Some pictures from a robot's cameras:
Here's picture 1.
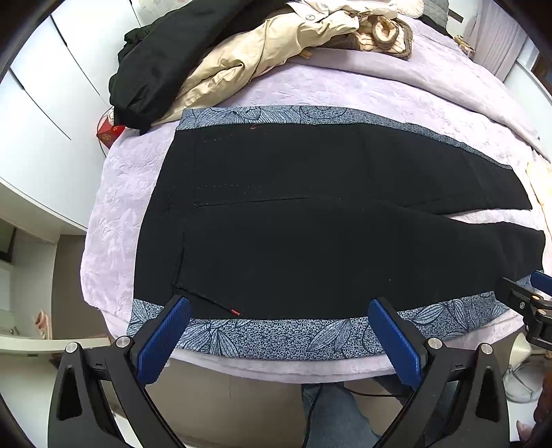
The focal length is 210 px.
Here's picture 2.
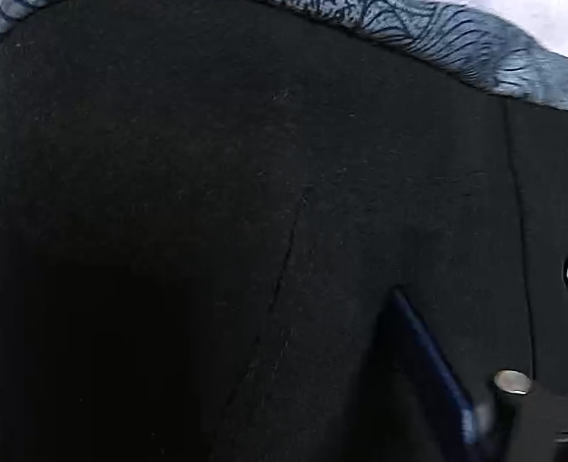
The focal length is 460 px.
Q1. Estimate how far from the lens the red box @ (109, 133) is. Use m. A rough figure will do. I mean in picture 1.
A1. 0.82 m

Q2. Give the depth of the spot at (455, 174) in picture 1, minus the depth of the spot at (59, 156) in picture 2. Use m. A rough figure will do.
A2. 0.17 m

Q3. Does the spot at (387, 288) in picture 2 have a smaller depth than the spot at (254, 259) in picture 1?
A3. Yes

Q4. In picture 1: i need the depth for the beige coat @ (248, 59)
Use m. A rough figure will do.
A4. 0.27 m

